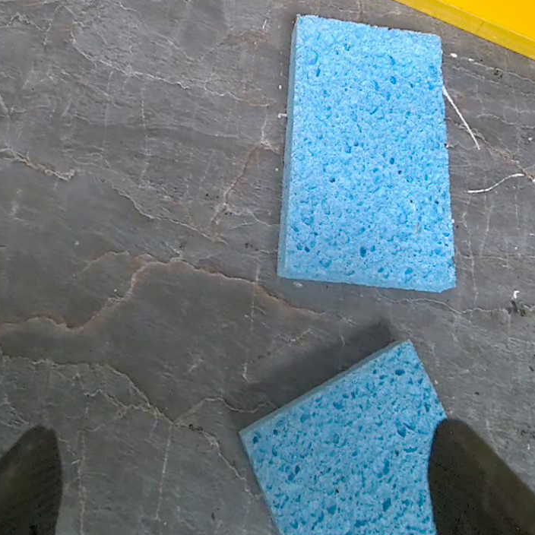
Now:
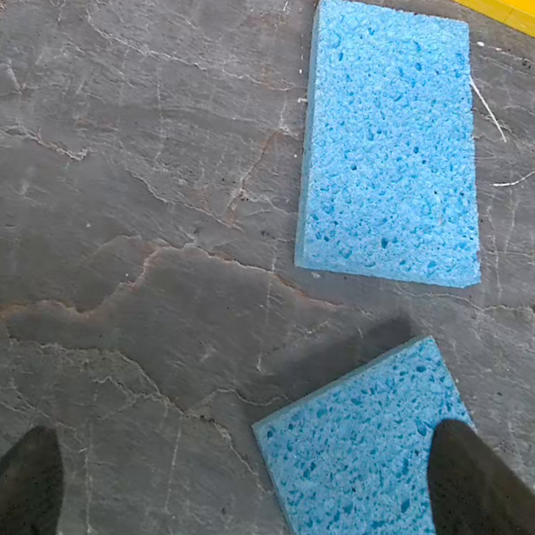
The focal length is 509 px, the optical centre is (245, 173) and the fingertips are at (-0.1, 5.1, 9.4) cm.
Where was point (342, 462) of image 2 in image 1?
[325, 464]
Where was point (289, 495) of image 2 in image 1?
[275, 498]
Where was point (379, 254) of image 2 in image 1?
[358, 263]
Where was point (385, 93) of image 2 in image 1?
[361, 106]
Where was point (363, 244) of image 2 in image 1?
[342, 253]
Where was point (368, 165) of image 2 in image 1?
[346, 177]
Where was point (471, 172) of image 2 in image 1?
[445, 181]
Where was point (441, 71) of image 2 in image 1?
[414, 84]
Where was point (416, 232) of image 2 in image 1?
[393, 240]
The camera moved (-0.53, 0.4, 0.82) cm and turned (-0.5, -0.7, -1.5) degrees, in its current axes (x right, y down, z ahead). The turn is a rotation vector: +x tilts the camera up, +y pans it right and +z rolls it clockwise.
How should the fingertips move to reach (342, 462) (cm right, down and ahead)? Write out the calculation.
In image 1: (325, 464)
Lens distortion: small
Without the rotation = (325, 464) rotated by (0.5, 0.7, 1.5) degrees = (323, 461)
Parallax in x = 323 − 342 = -19 px
Pixels from centre = 323 − 245 = 78 px
Depth = (focal length × move right − pixels from centre × move ahead) ÷ parallax = (509 × (-0.53) − 78 × 0.82) ÷ (-19) = (-269.77 − 63.96) ÷ (-19) = -333.73 ÷ (-19) = 17.6 cm
Right of the camera ≈ 3.4 cm
Down from the camera ≈ 9.4 cm
From the fingertips = (right, down, depth) − fingertips = (3.4, 9.4, 17.6) − (-0.1, 5.1, 9.4) = (3.5, 4.3, 8.2) cm
If I closed now, would that point be between the fingertips? no
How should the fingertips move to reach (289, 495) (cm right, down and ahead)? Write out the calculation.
In image 1: (275, 498)
Lens distortion: small
Without the rotation = (275, 498) rotated by (0.5, 0.7, 1.5) degrees = (273, 493)
Parallax in x = 273 − 289 = -16 px
Pixels from centre = 273 − 245 = 28 px
Depth = (focal length × move right − pixels from centre × move ahead) ÷ parallax = (509 × (-0.53) − 28 × 0.82) ÷ (-16) = (-269.77 − 22.96) ÷ (-16) = -292.73 ÷ (-16) = 18.3 cm
Right of the camera ≈ 1.6 cm
Down from the camera ≈ 10.8 cm
From the fingertips = (right, down, depth) − fingertips = (1.6, 10.8, 18.3) − (-0.1, 5.1, 9.4) = (1.7, 5.7, 8.9) cm
If I closed now, would that point be between the fingertips? no
